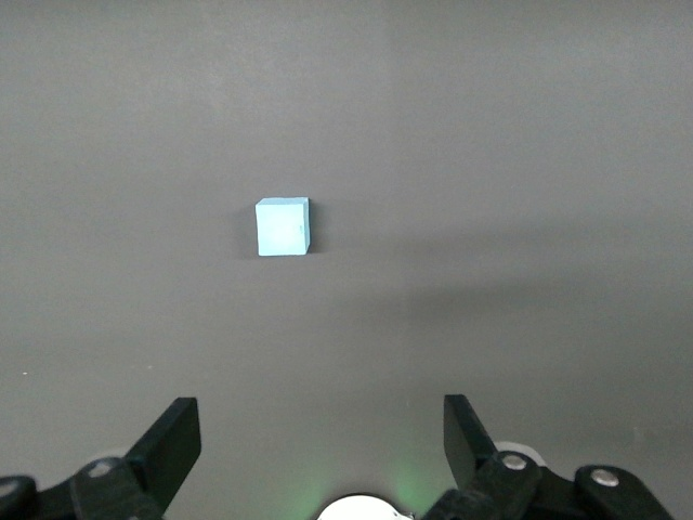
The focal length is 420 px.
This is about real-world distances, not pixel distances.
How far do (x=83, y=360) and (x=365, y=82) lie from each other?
0.557m

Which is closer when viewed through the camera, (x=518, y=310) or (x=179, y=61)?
(x=179, y=61)

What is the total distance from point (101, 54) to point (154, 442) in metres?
0.544

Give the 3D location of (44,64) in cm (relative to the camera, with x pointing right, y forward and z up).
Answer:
(-36.8, 50.2, 24.2)

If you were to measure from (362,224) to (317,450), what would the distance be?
36.3 cm

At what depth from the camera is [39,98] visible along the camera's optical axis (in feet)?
1.682

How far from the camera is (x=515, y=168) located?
0.537m

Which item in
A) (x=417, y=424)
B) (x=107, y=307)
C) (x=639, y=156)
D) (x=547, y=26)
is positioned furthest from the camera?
(x=417, y=424)

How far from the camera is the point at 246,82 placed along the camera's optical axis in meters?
0.509

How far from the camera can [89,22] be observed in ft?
1.608

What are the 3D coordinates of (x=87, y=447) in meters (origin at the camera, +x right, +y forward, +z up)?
(-0.413, 0.654, -0.288)

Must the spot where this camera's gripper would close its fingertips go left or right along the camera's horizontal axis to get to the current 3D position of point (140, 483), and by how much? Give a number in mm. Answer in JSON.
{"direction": "left", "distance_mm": 46}

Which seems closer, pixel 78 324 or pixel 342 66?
pixel 342 66

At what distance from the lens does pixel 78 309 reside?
1.936 ft

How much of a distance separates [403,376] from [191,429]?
50.5 cm

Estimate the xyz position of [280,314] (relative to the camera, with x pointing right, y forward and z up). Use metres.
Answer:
(-0.097, 0.593, -0.071)

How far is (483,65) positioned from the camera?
0.503m

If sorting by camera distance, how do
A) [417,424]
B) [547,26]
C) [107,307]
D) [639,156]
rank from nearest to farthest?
[547,26] < [639,156] < [107,307] < [417,424]

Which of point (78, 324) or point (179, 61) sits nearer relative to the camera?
point (179, 61)

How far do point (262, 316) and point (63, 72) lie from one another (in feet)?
1.283

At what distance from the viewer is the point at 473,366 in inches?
24.23

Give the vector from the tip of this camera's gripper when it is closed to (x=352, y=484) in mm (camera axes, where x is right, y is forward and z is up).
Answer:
(14, 509, -293)

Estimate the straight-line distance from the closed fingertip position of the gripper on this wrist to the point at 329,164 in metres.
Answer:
0.418

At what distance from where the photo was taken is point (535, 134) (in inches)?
20.70

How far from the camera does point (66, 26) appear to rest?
491mm

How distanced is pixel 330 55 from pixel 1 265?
52.6 centimetres

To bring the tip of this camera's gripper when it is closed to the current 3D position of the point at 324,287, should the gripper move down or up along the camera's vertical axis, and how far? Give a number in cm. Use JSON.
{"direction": "up", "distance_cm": 3.1}
